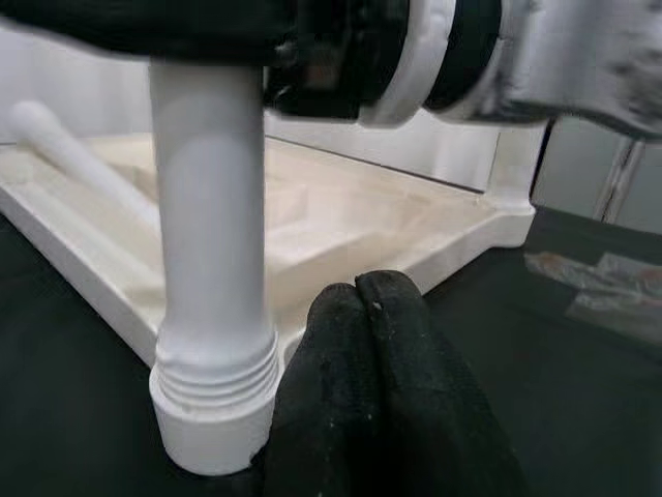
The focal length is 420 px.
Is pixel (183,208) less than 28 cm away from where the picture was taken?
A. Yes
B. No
A

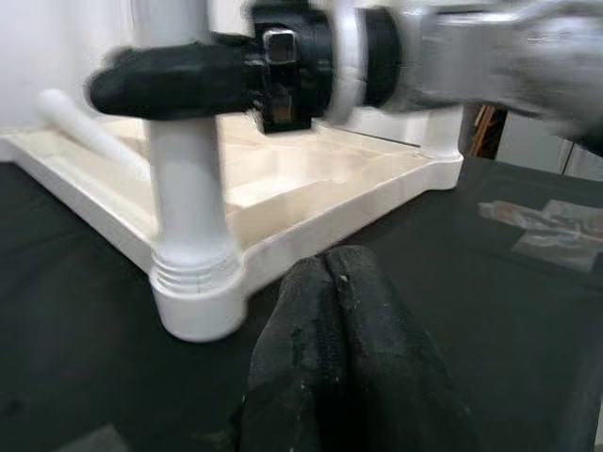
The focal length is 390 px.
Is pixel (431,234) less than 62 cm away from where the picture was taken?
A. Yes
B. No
A

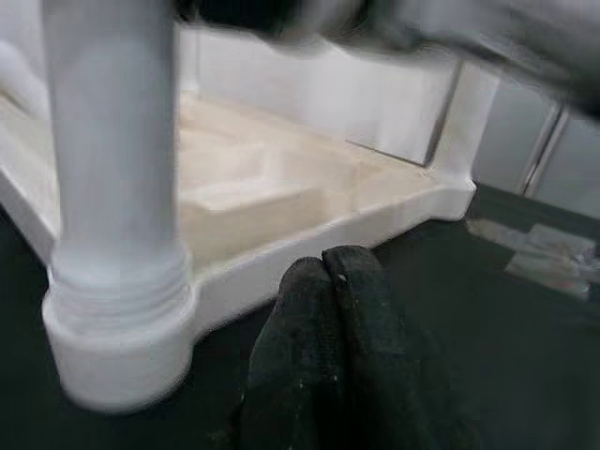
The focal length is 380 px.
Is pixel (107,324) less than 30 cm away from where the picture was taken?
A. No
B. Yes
B

